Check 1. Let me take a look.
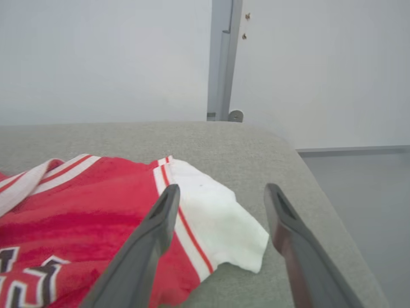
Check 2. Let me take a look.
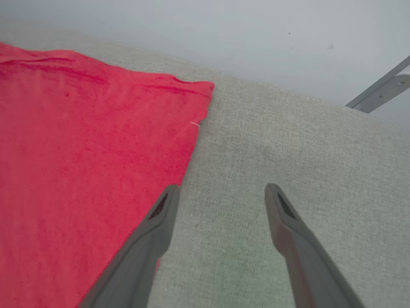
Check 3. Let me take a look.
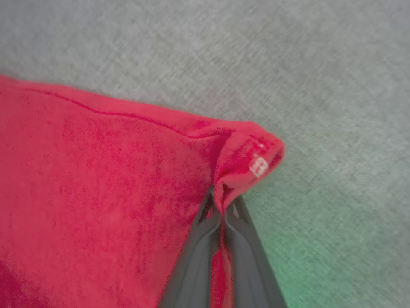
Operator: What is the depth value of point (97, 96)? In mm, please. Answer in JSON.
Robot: {"result_mm": 106}
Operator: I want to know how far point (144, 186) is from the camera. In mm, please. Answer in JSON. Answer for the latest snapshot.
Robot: {"result_mm": 103}
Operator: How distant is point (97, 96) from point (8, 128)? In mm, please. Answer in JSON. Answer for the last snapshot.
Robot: {"result_mm": 45}
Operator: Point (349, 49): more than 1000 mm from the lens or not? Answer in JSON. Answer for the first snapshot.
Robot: {"result": false}
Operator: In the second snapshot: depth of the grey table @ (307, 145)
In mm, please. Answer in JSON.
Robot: {"result_mm": 216}
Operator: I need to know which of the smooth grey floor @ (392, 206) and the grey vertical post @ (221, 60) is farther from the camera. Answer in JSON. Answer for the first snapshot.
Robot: {"result": "smooth grey floor"}
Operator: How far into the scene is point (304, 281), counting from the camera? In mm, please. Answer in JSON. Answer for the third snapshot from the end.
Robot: {"result_mm": 60}
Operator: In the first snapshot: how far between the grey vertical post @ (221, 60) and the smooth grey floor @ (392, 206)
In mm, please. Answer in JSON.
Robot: {"result_mm": 725}
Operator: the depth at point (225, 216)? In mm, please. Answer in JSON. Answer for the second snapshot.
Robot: {"result_mm": 192}
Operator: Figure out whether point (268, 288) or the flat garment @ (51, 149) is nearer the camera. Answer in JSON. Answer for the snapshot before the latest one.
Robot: {"result": "point (268, 288)"}
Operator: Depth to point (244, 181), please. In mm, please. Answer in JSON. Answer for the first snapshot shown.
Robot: {"result_mm": 253}
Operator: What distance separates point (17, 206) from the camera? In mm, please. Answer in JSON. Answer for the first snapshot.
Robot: {"result_mm": 176}
